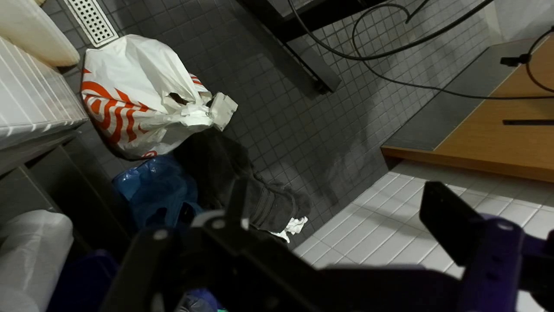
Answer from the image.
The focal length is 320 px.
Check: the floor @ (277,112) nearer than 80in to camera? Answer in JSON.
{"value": true}
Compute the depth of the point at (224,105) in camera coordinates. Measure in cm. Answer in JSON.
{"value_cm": 105.4}
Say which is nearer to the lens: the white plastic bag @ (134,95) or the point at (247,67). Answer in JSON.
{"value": "white plastic bag @ (134,95)"}
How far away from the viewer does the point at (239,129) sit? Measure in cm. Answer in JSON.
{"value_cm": 116.2}
